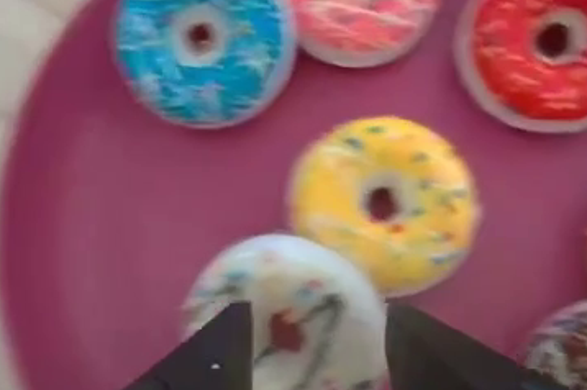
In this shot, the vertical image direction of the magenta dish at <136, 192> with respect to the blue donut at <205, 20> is down.
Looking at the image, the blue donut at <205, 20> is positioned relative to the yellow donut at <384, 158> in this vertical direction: up.
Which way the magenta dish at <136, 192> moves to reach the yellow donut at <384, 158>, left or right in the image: right.
